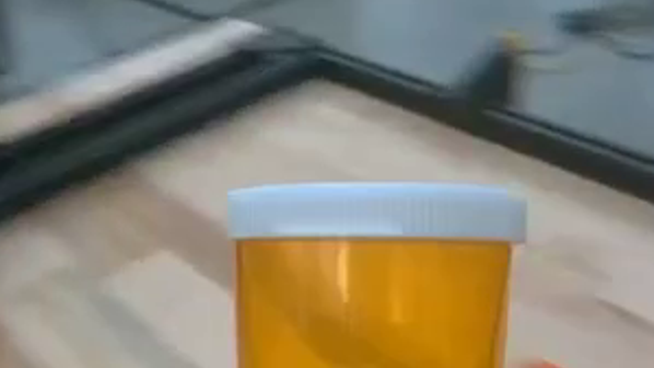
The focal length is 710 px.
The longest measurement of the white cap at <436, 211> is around 39 mm.
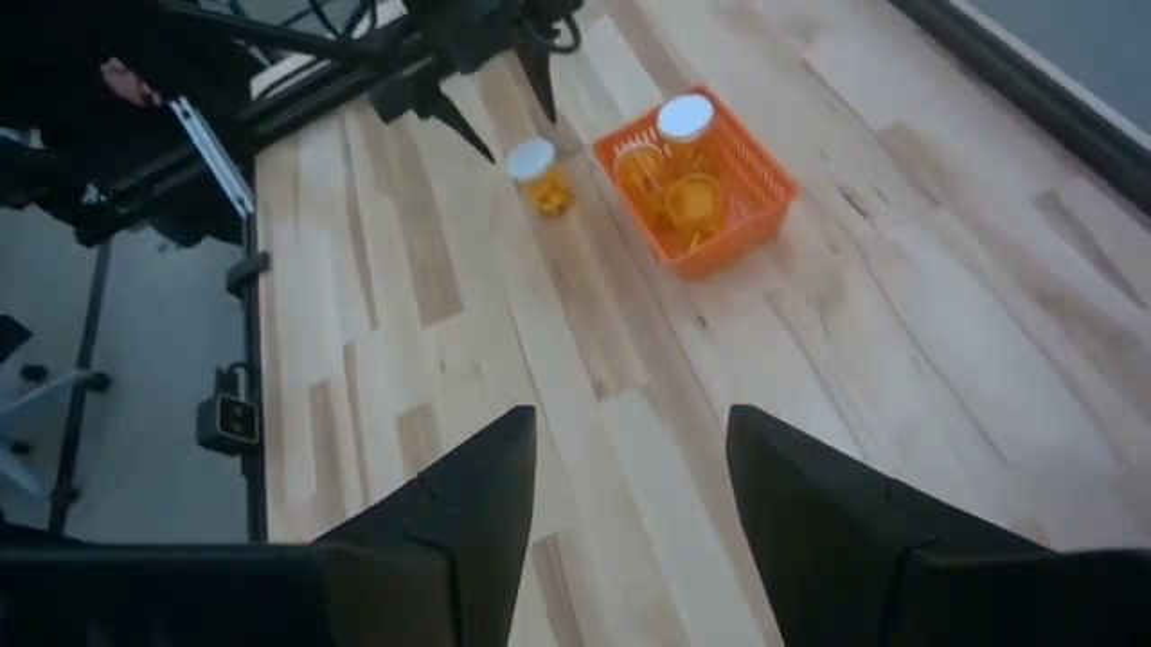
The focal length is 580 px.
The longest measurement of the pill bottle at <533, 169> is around 75 mm.
